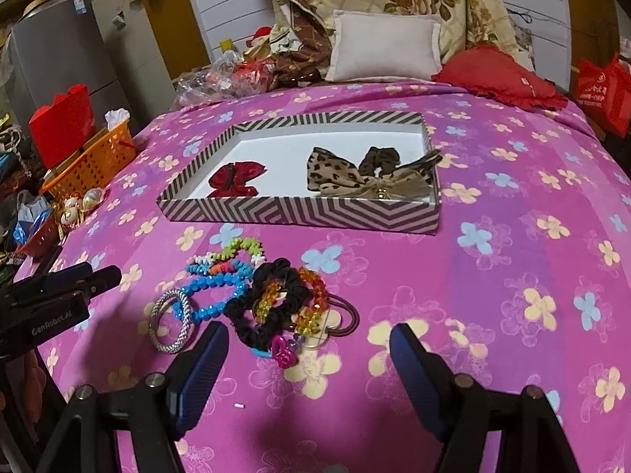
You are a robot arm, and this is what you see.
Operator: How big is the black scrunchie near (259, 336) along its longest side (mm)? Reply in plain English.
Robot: close to 65 mm
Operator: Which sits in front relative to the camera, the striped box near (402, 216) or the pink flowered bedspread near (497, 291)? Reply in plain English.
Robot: The pink flowered bedspread is in front.
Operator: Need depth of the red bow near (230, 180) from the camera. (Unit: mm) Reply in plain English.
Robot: Somewhere near 316 mm.
